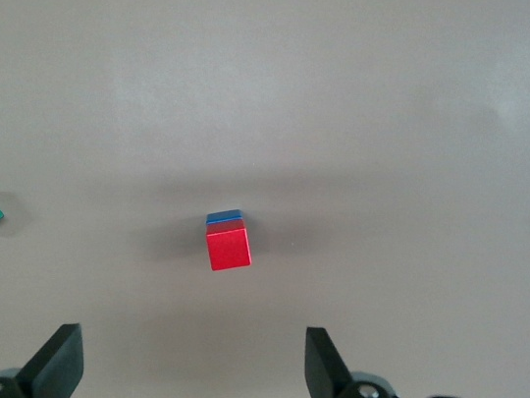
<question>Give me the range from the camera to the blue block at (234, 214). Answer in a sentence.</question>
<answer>It's roughly 53.1 centimeters from the lens.</answer>
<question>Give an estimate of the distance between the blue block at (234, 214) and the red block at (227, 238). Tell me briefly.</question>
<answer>Roughly 7.1 centimeters in a straight line.</answer>
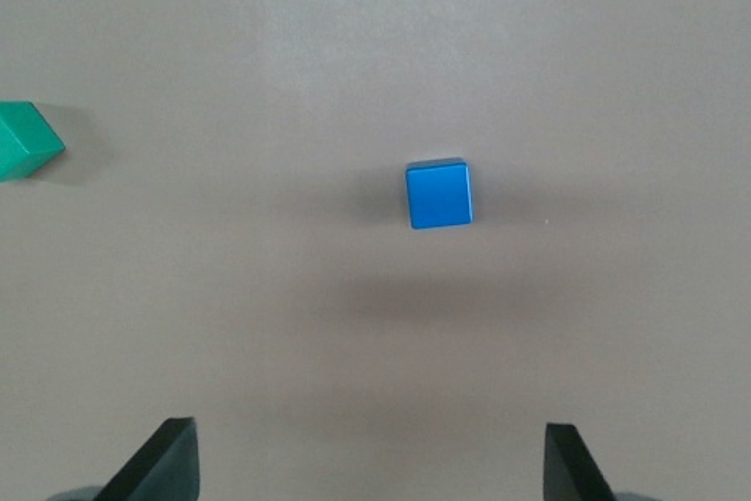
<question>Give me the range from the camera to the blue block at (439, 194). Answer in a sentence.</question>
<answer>It's roughly 47.5 centimeters from the lens.</answer>
